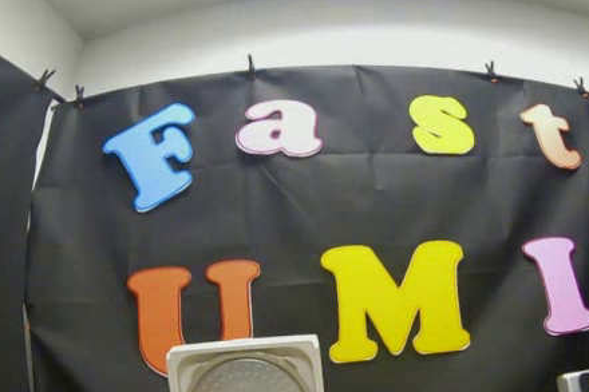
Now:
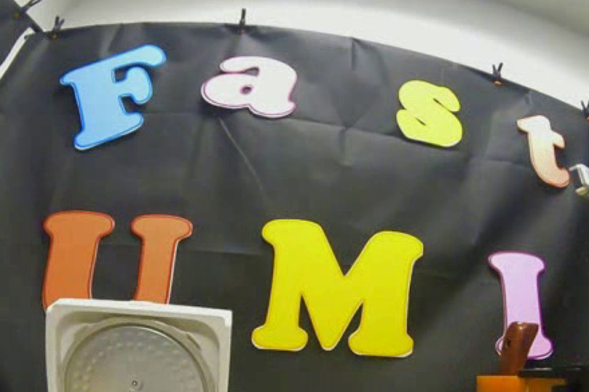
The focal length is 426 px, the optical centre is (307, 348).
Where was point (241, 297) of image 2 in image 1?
[314, 321]
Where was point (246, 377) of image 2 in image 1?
[333, 388]
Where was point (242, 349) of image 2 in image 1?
[327, 365]
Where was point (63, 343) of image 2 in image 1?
[183, 382]
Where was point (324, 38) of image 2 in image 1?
[329, 70]
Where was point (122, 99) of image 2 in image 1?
[167, 160]
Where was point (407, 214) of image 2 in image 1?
[443, 222]
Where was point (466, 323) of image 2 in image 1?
[514, 309]
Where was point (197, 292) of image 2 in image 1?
[275, 323]
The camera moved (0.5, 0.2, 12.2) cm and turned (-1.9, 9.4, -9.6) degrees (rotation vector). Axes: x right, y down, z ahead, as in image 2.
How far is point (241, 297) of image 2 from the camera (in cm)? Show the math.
Same point in image 1: (314, 321)
Lens distortion: too large to triangulate
Estimated depth ≈ 83.2 cm
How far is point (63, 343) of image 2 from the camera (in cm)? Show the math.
Same point in image 1: (183, 382)
Lens distortion: too large to triangulate
Estimated depth ≈ 44.3 cm
